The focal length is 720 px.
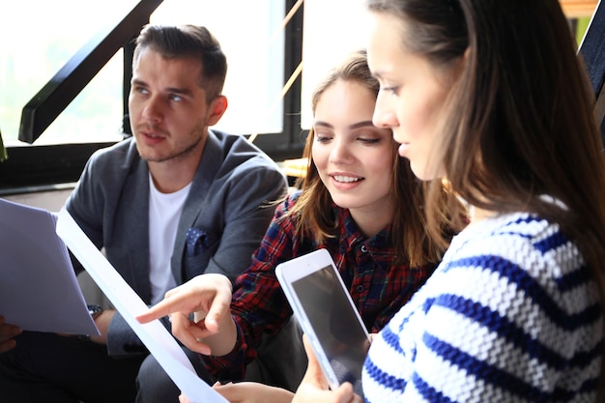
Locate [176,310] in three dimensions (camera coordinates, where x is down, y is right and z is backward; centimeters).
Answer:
(16, -19, -108)

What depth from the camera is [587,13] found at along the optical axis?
9.57ft

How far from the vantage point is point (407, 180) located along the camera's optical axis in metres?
1.28

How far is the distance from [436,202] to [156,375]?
2.31ft

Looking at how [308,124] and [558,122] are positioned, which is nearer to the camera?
[558,122]

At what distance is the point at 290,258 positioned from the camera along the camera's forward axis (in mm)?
1380

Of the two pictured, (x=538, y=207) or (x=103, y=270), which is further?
(x=103, y=270)

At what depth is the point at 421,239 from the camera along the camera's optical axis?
4.20 feet

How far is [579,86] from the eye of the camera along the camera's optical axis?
0.76 m

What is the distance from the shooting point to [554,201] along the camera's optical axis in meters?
0.73

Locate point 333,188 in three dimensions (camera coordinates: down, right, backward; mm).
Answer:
(-22, 55, -1273)

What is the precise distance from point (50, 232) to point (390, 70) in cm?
71

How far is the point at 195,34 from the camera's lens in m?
1.76

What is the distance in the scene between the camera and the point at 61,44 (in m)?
2.23

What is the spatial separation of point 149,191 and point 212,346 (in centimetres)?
59

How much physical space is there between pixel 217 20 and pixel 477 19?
84.4 inches

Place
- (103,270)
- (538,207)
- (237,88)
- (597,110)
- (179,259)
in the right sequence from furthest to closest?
(237,88) > (179,259) > (597,110) > (103,270) > (538,207)

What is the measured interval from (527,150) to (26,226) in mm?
867

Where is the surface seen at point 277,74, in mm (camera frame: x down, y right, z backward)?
(-522, -102, -2980)

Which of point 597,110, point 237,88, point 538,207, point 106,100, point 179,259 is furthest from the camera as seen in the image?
point 237,88

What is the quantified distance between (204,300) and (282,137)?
6.15 feet

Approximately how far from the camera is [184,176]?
5.69 ft

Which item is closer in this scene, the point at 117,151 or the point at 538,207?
the point at 538,207
